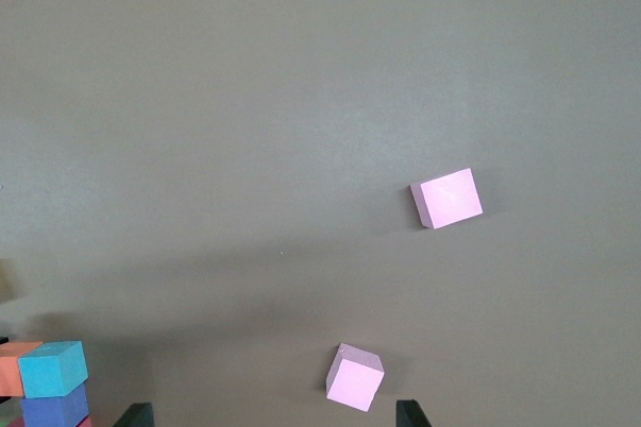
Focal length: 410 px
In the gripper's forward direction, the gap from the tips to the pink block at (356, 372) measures 14.4 in.
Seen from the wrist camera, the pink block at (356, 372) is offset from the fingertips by 3.3 in right.
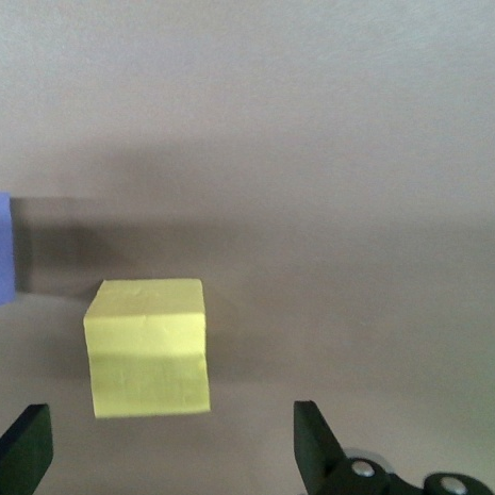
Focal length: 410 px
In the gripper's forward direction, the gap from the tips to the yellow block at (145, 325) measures 1.1 in.
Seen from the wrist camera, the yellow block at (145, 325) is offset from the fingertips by 0.6 in left.
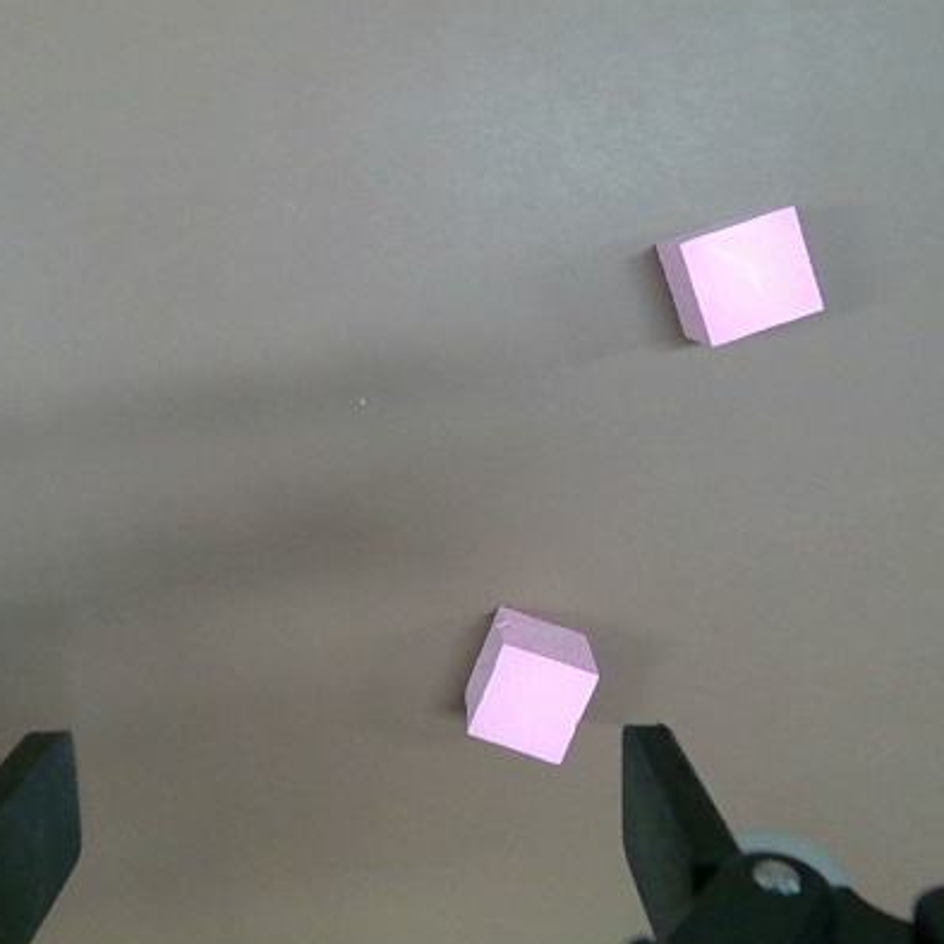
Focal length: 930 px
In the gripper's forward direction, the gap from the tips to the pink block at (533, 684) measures 14.0 in.
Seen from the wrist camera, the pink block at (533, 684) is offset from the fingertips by 3.3 in right.
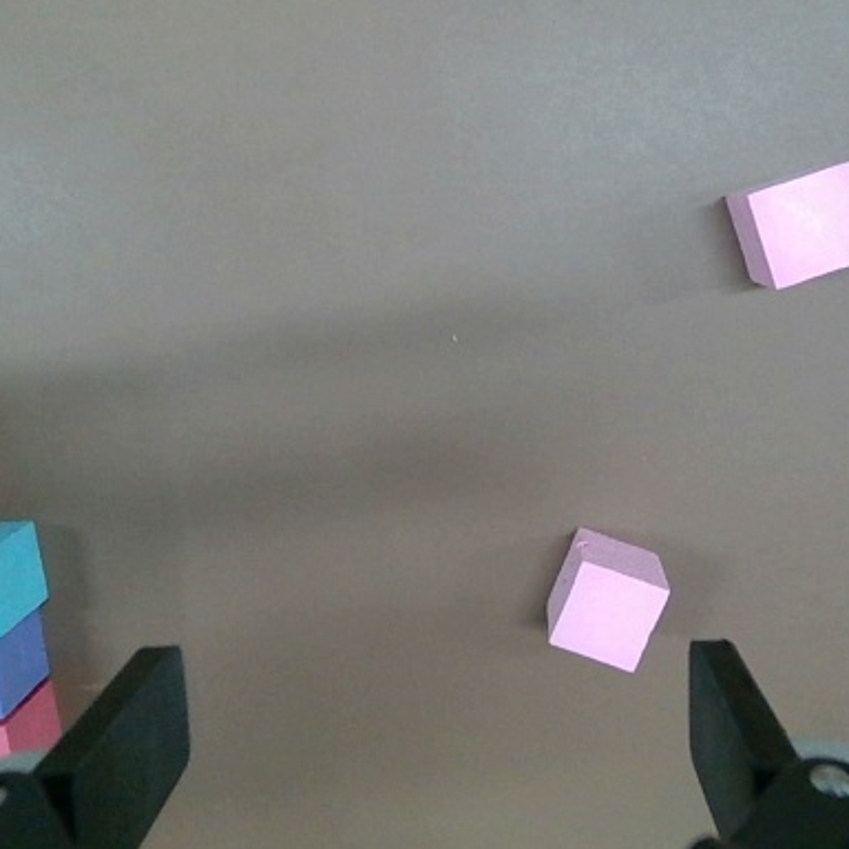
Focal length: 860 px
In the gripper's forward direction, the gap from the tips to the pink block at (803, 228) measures 13.4 in.
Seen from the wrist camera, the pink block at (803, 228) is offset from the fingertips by 7.6 in right.
